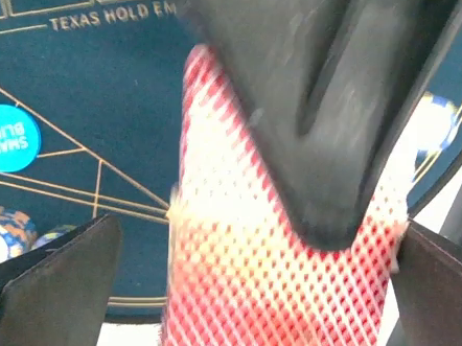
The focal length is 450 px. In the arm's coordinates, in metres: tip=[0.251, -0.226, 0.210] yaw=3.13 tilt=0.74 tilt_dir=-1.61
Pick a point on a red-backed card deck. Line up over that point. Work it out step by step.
Red-backed card deck: at (272, 319)
Spot straight below the gripper: (253, 219)
Offset right in the image ≈ 0.005 m
Offset up in the image ≈ -0.021 m
Image right, in the arm's axes = (cos(yaw), sin(yaw)) = (cos(3.13), sin(3.13)) = (-1.000, 0.012)
Image up, in the arm's axes = (-sin(yaw), cos(yaw)) = (-0.012, -1.000)
Move = offset right × image right + offset up × image up = 0.005 × (-1.000, 0.012) + (-0.021) × (-0.012, -1.000) = (-0.005, 0.021) m
Target = tip + move = (0.251, -0.226) + (-0.005, 0.021) = (0.246, -0.205) m
Distance to move = √((-0.005)² + 0.021²) = 0.022 m
Lined up before the move (within 0.02 m)? 0.022 ≥ 0.02, so no
